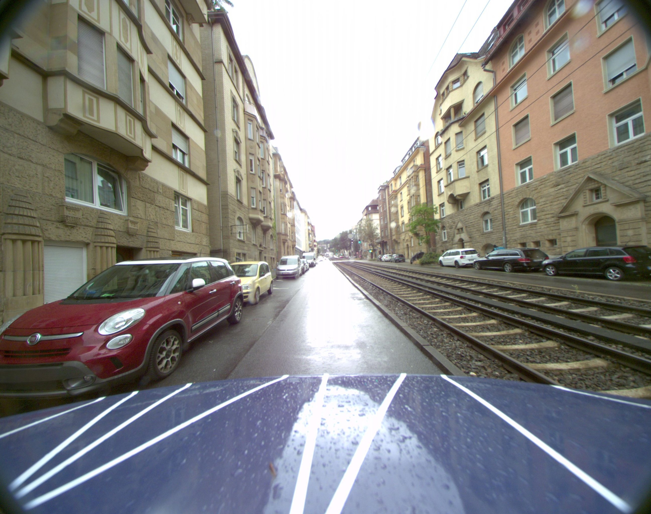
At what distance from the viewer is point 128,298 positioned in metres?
4.42

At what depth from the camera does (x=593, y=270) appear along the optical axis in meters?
9.97

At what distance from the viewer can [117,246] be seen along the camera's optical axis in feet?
24.7

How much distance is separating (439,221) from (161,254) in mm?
27649

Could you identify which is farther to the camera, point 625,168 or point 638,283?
point 625,168

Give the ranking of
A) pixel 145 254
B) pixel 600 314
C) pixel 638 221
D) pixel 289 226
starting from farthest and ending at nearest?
pixel 289 226 > pixel 638 221 > pixel 145 254 > pixel 600 314

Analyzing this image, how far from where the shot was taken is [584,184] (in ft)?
45.4

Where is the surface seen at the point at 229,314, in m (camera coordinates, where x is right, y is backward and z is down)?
(-2.21, -5.17, 1.25)

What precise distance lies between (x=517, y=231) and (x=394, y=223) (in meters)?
31.8

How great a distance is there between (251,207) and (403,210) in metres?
35.8

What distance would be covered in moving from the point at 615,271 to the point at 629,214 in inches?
226

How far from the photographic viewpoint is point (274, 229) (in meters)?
30.7

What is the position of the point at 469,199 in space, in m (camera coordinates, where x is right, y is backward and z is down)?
(15.86, -25.50, -6.72)

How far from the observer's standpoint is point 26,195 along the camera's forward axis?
5.27 m

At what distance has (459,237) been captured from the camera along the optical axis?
27.4 meters

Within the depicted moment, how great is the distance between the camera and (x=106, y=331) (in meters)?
2.62

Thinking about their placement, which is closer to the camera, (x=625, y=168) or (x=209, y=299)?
(x=209, y=299)

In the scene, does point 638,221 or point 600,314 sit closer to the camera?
point 600,314

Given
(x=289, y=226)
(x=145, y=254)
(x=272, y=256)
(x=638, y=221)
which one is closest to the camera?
(x=145, y=254)

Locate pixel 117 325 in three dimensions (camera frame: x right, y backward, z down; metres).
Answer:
(-2.45, -2.68, 0.78)

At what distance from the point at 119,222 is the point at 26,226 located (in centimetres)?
259

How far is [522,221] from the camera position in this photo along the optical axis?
19.0m

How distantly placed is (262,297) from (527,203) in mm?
22338
